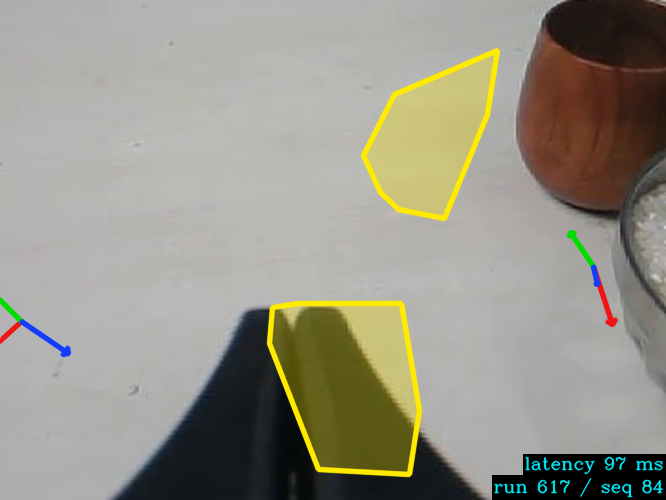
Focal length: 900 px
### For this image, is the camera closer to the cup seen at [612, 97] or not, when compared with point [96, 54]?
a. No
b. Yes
b

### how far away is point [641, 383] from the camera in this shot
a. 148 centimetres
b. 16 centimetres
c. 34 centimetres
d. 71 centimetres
c

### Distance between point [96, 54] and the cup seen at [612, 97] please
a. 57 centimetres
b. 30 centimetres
b

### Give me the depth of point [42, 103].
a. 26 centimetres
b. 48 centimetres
b

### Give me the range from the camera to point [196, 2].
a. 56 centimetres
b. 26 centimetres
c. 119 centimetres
a

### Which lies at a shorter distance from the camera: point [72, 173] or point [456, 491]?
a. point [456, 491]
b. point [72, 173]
a

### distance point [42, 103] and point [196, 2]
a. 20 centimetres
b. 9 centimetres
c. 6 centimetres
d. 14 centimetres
d

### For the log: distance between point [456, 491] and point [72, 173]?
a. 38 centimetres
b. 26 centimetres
a

